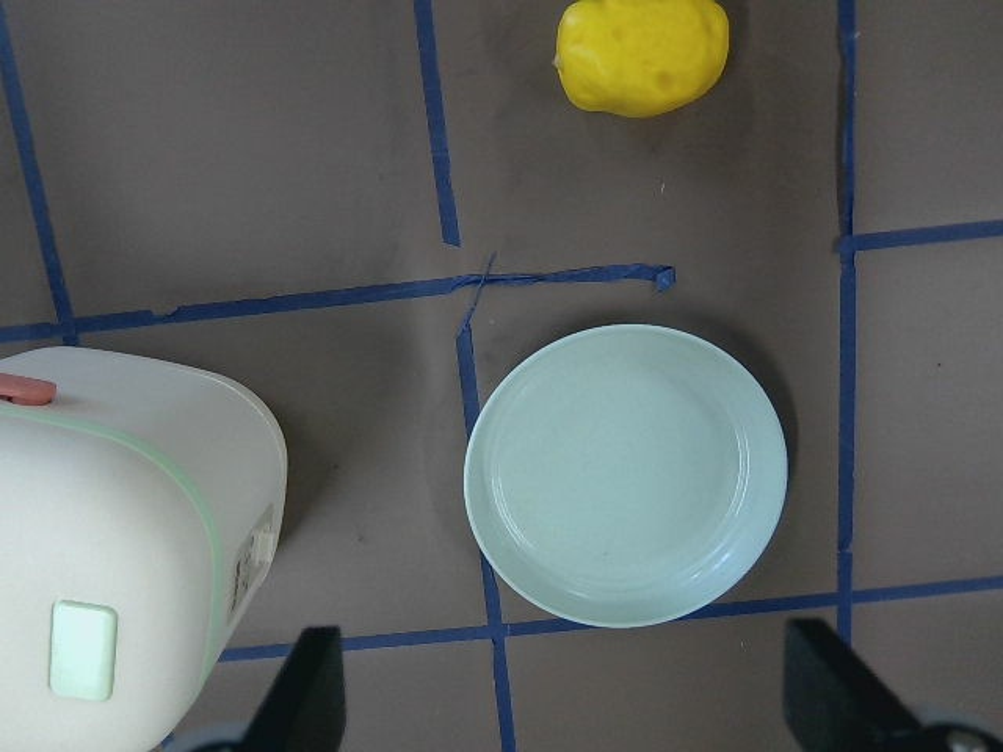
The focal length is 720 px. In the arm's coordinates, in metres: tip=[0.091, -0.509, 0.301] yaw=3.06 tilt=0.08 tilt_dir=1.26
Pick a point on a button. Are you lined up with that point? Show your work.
Button: at (85, 627)
Spot straight below the gripper: (534, 390)
Error right in the picture ~ -0.186 m
Error up in the picture ~ -0.062 m
Picture right, in the arm's axes = (cos(yaw), sin(yaw)) = (cos(3.06), sin(3.06)) = (-0.997, 0.082)
Picture up, in the arm's axes = (-sin(yaw), cos(yaw)) = (-0.082, -0.997)
Move = error right * picture right + error up * picture up = -0.186 * (-0.997, 0.082) + (-0.062) * (-0.082, -0.997) = (0.191, 0.047) m
Goal = tip + move = (0.091, -0.509) + (0.191, 0.047) = (0.282, -0.462) m
Length of the move = sqrt(0.191**2 + 0.047**2) = 0.197 m
Lined up (within 0.02 m)? 0.197 >= 0.02, so no
